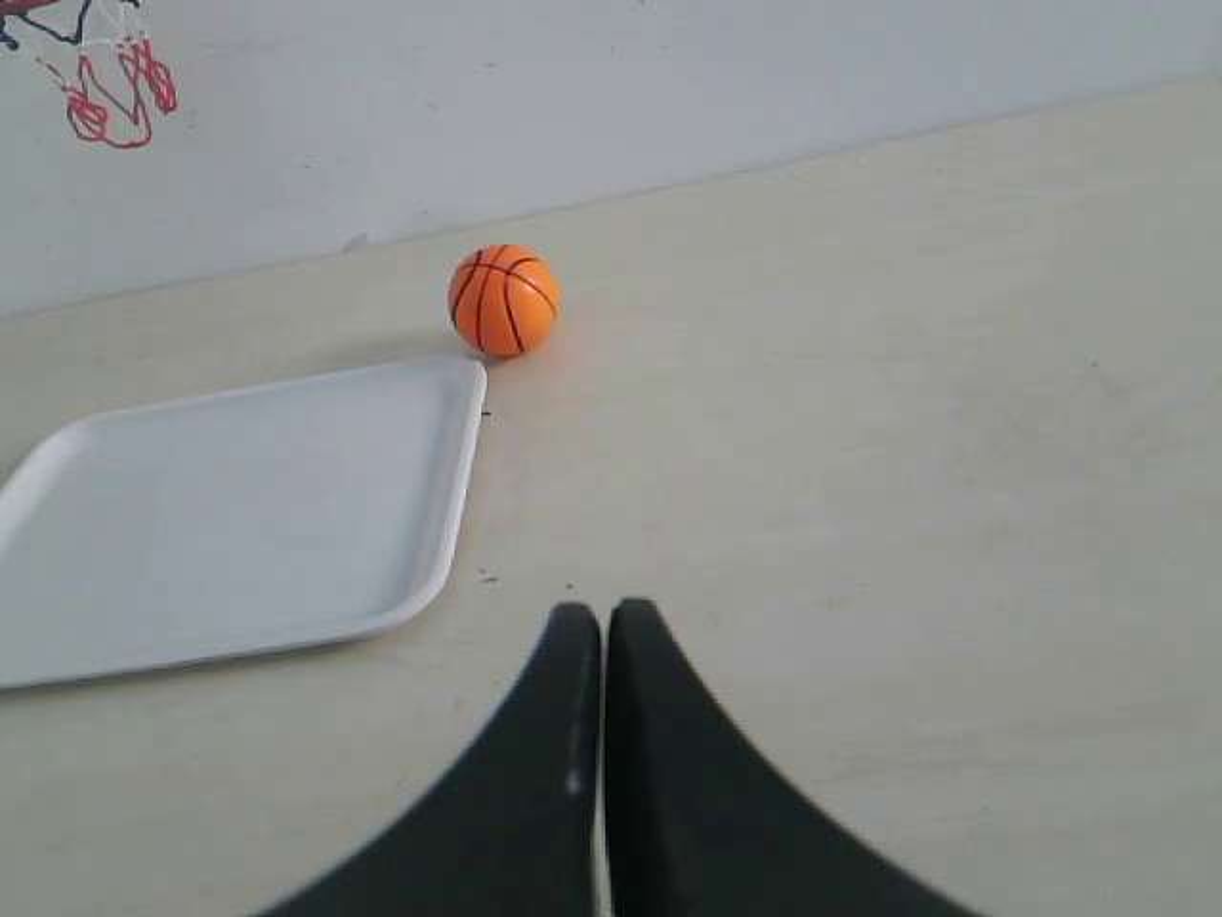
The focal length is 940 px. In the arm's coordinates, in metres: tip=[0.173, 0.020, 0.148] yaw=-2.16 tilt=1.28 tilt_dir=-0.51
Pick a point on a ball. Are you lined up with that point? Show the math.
Ball: at (506, 298)
Where the gripper would land if it went straight down: below the picture
Offset right in the picture ≈ -0.085 m
Offset up in the picture ≈ 0.358 m
Picture right, in the arm's axes = (cos(yaw), sin(yaw)) = (cos(-2.16), sin(-2.16)) = (-0.556, -0.831)
Picture up, in the arm's axes = (-sin(yaw), cos(yaw)) = (0.831, -0.556)
Move = offset right × picture right + offset up × picture up = -0.085 × (-0.556, -0.831) + 0.358 × (0.831, -0.556) = (0.345, -0.128) m
Target = tip + move = (0.173, 0.020) + (0.345, -0.128) = (0.518, -0.108) m
Distance to move = √(0.345² + (-0.128)²) = 0.368 m
Lined up (within 0.02 m)? 0.368 ≥ 0.02, so no
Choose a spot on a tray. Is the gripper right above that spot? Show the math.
Tray: at (115, 633)
Where the gripper would land if it went straight down: below the picture
Offset right in the picture ≈ -0.253 m
Offset up in the picture ≈ 0.190 m
Picture right, in the arm's axes = (cos(yaw), sin(yaw)) = (cos(-2.16), sin(-2.16)) = (-0.556, -0.831)
Picture up, in the arm's axes = (-sin(yaw), cos(yaw)) = (0.831, -0.556)
Move = offset right × picture right + offset up × picture up = -0.253 × (-0.556, -0.831) + 0.190 × (0.831, -0.556) = (0.299, 0.105) m
Target = tip + move = (0.173, 0.020) + (0.299, 0.105) = (0.472, 0.125) m
Distance to move = √(0.299² + 0.105²) = 0.317 m
Lined up (within 0.02 m)? 0.317 ≥ 0.02, so no
